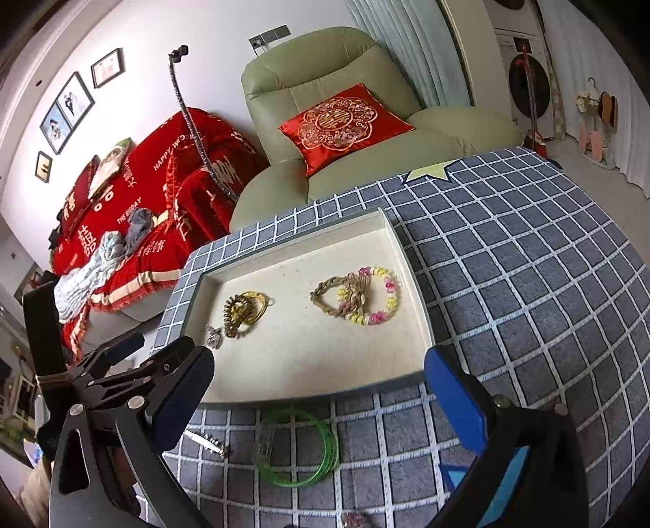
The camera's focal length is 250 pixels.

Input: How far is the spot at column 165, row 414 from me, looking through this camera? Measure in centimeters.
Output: 6.3 cm
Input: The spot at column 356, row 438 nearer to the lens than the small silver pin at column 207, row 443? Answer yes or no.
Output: yes
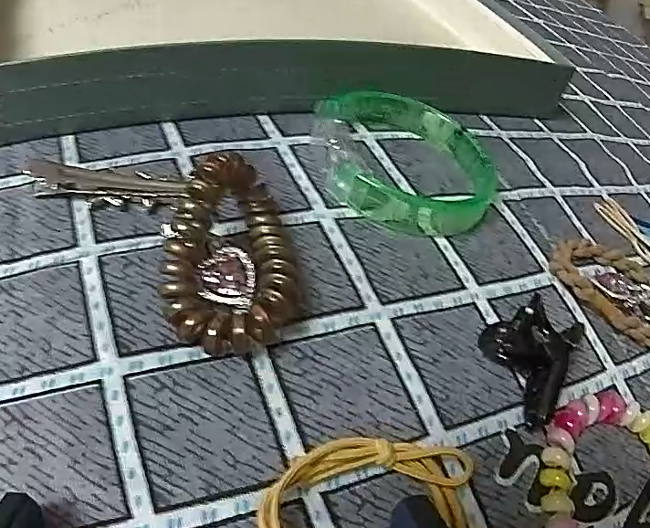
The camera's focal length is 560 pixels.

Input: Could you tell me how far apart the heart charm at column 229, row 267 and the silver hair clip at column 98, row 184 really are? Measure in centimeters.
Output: 6.0 cm
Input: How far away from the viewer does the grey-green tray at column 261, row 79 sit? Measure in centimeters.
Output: 21.2 cm
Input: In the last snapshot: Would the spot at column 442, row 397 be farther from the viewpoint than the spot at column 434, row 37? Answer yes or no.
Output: no
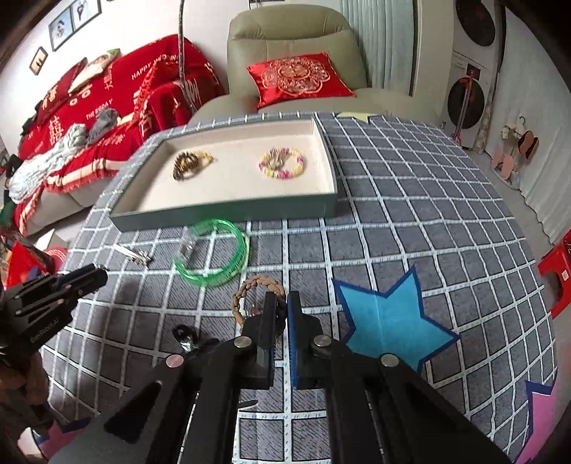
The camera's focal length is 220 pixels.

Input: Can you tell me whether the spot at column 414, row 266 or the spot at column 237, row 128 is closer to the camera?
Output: the spot at column 414, row 266
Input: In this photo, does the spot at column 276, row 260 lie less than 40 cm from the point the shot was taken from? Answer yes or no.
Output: yes
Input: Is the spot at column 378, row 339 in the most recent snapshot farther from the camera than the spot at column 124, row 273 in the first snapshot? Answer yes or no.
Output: no
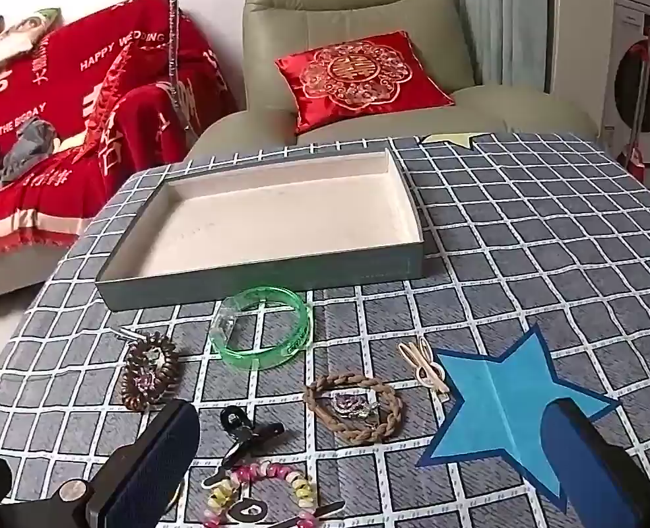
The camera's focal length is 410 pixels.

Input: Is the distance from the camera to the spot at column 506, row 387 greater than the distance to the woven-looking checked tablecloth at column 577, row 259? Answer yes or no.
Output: no
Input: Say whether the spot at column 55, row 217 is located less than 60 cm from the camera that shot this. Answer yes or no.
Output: no
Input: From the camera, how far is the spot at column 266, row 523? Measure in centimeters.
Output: 18.2 cm
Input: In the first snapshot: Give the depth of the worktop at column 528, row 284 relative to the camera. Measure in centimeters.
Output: 18.2 cm
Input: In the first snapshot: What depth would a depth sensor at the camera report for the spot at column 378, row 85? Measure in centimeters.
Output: 86.7 cm
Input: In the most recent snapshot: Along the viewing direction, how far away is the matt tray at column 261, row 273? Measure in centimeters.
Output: 31.7 cm
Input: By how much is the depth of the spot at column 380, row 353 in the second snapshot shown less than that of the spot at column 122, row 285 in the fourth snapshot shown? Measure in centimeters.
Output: 16.7 cm
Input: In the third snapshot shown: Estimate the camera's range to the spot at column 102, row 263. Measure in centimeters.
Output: 22.6 cm
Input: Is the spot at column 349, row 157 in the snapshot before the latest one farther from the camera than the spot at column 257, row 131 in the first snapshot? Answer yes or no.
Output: no
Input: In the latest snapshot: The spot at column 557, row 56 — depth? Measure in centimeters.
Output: 103.7 cm
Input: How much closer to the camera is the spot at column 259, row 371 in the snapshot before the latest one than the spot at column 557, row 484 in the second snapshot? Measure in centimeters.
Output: 7.5 cm
